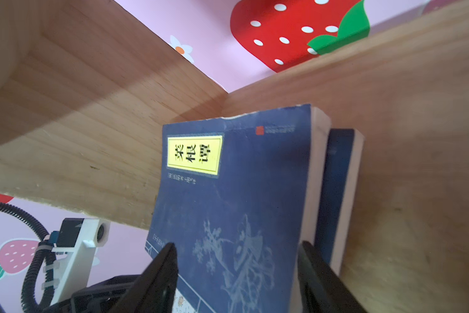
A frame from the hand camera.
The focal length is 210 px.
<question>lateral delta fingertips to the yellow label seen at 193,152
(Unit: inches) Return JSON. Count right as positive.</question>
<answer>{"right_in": -1.6}</answer>
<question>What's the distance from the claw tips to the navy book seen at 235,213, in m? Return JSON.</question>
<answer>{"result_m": 0.046}</answer>
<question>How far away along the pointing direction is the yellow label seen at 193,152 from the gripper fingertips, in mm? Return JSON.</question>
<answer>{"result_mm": 105}</answer>
